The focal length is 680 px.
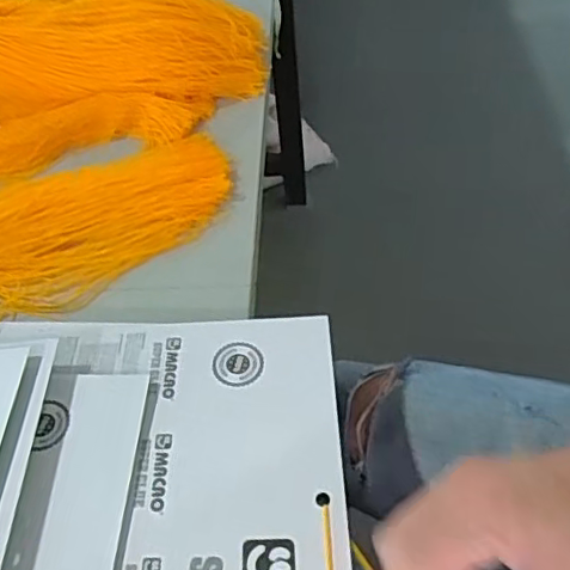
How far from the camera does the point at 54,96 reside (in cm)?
56.7

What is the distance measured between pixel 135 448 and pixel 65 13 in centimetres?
39.6

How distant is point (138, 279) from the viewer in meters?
0.47

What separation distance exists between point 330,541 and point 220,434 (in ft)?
0.25

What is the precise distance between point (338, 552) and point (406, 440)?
22.1cm

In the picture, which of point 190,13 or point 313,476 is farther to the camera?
point 190,13

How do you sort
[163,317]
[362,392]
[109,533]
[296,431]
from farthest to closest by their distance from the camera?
[362,392] > [163,317] > [296,431] > [109,533]

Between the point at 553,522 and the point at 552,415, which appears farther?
the point at 552,415

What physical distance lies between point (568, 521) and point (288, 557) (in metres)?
0.12

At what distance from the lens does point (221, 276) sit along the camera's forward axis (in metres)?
0.46

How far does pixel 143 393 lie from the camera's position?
0.37 metres

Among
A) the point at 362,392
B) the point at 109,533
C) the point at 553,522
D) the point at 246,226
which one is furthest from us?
the point at 362,392

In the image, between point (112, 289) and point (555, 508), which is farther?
point (112, 289)

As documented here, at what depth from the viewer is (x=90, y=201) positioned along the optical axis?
1.640 ft

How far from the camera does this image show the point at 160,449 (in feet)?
1.15

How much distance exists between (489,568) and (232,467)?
0.422 feet

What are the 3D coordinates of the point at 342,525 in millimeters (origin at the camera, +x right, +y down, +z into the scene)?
(26, 111, 326)

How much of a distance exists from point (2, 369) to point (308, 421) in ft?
0.54

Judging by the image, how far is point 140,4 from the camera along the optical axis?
56.2 cm

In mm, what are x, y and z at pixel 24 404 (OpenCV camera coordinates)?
(-137, 62, 355)

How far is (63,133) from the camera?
21.73 inches

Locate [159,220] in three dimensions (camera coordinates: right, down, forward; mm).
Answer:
(-92, -48, 491)

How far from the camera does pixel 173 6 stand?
1.873 ft
